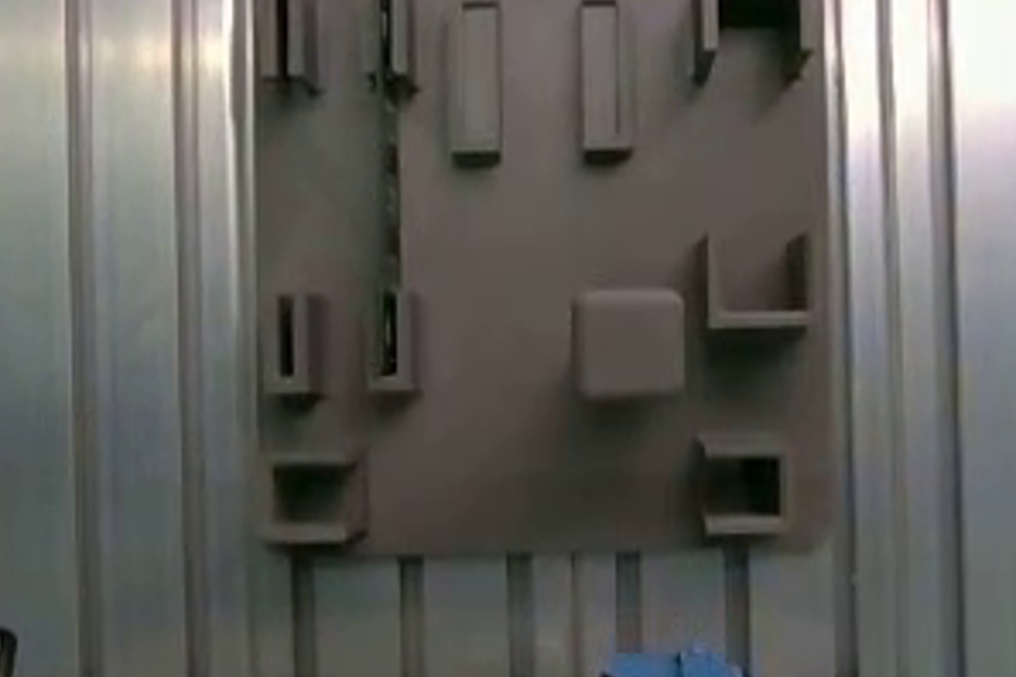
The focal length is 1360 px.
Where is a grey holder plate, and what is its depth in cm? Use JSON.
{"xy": [504, 165], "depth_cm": 48.4}
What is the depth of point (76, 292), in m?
0.50
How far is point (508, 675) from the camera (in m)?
0.50
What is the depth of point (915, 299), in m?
0.50
